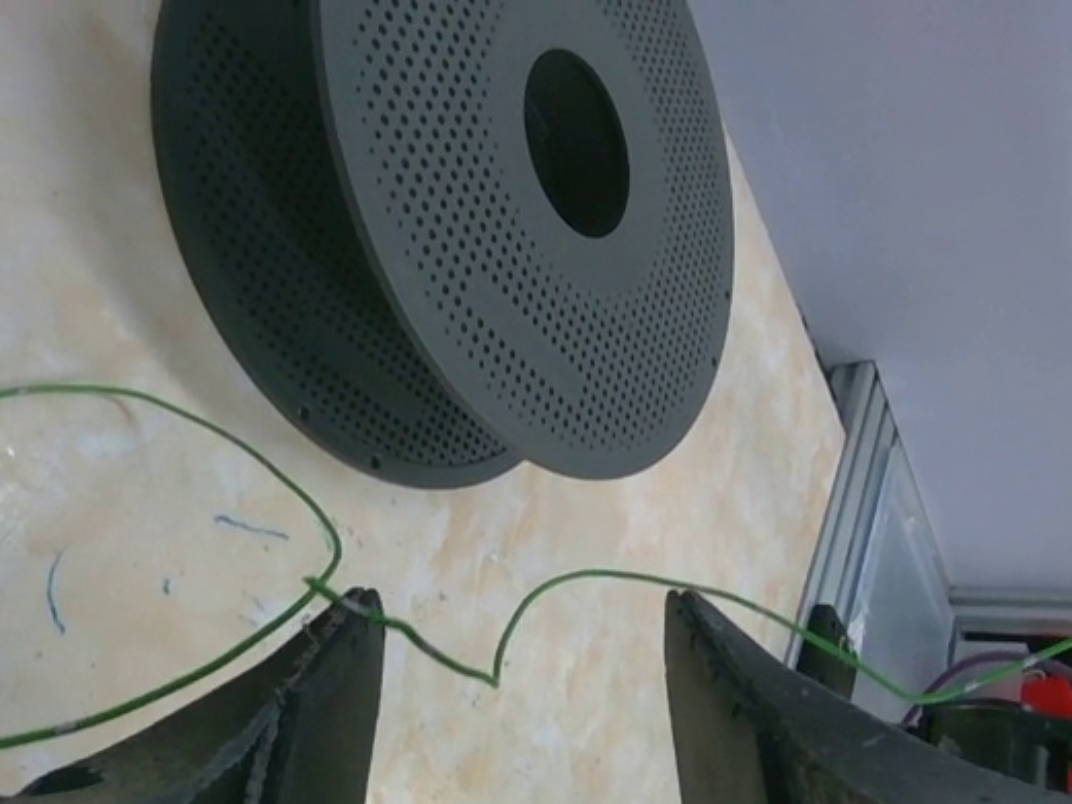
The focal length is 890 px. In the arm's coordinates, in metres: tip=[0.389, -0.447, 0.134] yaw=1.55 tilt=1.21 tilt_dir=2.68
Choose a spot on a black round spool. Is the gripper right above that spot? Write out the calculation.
Black round spool: pixel (523, 194)
Going straight down, the gripper lands at: (176, 610)
Gap right in the image: about 0.054 m
Gap up in the image: about 0.110 m
Image right, in the arm's axes = (cos(yaw), sin(yaw)) = (cos(1.55), sin(1.55)) = (0.021, 1.000)
Image up, in the arm's axes = (-sin(yaw), cos(yaw)) = (-1.000, 0.021)
Move = gap right * image right + gap up * image up = 0.054 * (0.021, 1.000) + 0.110 * (-1.000, 0.021) = (-0.109, 0.056) m
New position = tip + move = (0.389, -0.447) + (-0.109, 0.056) = (0.280, -0.391) m
Distance to move = sqrt((-0.109)^2 + 0.056^2) = 0.123 m
Lined up (within 0.02 m)? 0.123 >= 0.02, so no
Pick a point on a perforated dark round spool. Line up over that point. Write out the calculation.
Perforated dark round spool: pixel (280, 272)
Going straight down, the gripper lands at: (176, 610)
Gap right in the image: about 0.022 m
Gap up in the image: about 0.095 m
Image right, in the arm's axes = (cos(yaw), sin(yaw)) = (cos(1.55), sin(1.55)) = (0.021, 1.000)
Image up, in the arm's axes = (-sin(yaw), cos(yaw)) = (-1.000, 0.021)
Move = gap right * image right + gap up * image up = 0.022 * (0.021, 1.000) + 0.095 * (-1.000, 0.021) = (-0.095, 0.024) m
New position = tip + move = (0.389, -0.447) + (-0.095, 0.024) = (0.294, -0.423) m
Distance to move = sqrt((-0.095)^2 + 0.024^2) = 0.098 m
Lined up already (within 0.02 m)? 0.098 >= 0.02, so no
